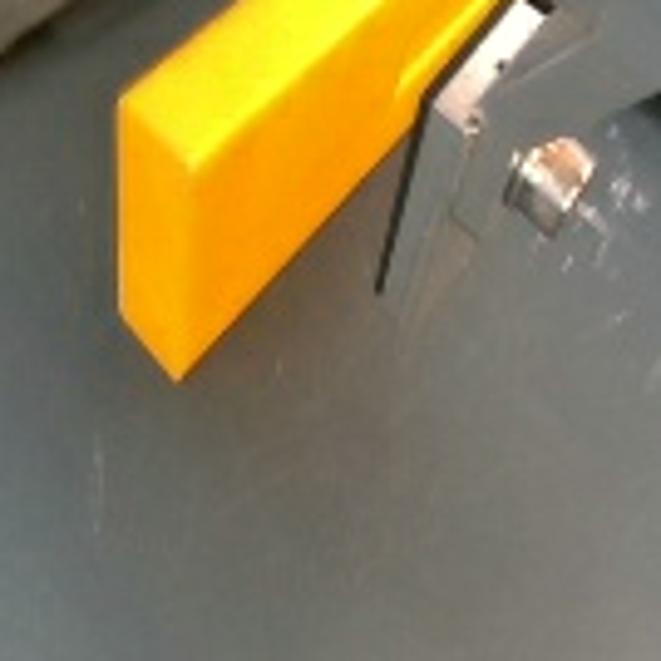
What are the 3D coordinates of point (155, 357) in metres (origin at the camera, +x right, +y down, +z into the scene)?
(-0.040, 0.005, 0.173)

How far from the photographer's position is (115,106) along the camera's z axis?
0.205m

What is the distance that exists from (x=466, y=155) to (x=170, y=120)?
0.053 m

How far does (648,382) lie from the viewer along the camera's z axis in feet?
0.654

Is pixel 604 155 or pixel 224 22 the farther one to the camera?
pixel 604 155

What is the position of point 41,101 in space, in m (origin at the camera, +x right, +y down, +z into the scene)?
(-0.079, -0.047, 0.200)

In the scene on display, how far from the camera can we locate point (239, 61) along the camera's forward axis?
0.469 ft

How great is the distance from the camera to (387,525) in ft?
0.552

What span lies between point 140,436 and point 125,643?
33 mm

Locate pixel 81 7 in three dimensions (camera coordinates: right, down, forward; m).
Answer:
(-0.073, -0.071, 0.214)

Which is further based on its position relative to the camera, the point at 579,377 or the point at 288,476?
the point at 579,377

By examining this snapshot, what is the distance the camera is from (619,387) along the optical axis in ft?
0.646

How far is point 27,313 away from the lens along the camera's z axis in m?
0.171

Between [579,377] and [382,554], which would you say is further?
[579,377]

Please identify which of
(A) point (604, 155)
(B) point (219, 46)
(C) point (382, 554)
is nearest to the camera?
(B) point (219, 46)

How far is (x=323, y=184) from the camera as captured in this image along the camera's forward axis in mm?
185

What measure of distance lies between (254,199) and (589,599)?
0.092m

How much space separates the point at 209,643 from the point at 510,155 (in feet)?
0.289

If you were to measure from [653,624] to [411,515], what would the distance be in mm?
50

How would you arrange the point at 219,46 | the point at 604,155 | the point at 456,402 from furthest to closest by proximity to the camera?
the point at 604,155, the point at 456,402, the point at 219,46

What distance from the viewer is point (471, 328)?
19.6 cm

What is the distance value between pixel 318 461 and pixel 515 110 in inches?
3.24

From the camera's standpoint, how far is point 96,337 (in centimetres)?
17.2
